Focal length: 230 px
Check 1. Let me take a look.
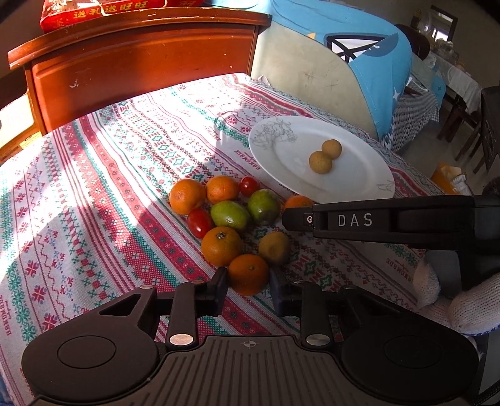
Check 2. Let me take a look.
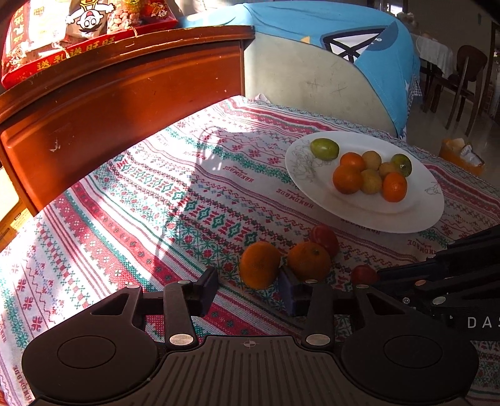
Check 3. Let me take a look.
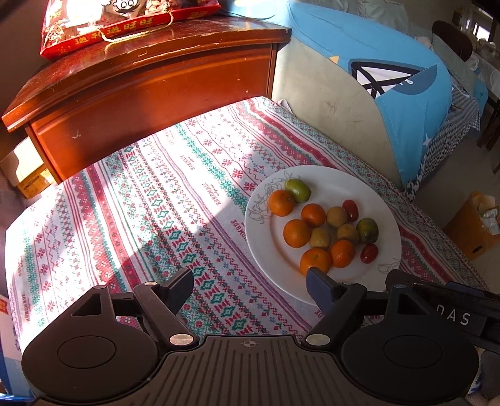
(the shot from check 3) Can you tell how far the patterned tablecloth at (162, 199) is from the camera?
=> The patterned tablecloth at (162, 199) sits about 28.3 cm away.
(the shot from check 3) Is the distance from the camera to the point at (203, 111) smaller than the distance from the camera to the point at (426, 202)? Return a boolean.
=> true
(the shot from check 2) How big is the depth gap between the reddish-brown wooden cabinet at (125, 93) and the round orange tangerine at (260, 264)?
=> The reddish-brown wooden cabinet at (125, 93) is farther by 10.1 cm.
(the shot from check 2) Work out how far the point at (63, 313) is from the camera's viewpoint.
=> That's 13.2 cm.
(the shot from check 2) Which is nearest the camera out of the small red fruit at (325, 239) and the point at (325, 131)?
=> That's the small red fruit at (325, 239).
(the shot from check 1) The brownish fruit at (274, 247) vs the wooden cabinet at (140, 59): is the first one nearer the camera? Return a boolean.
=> true
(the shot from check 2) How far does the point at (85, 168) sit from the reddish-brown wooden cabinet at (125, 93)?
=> roughly 11.0 cm
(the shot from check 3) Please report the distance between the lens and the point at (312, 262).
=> 22.2 cm from the camera.
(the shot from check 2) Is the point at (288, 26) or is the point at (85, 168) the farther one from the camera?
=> The point at (288, 26).
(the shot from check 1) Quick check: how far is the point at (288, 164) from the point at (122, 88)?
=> About 29.0 cm apart.
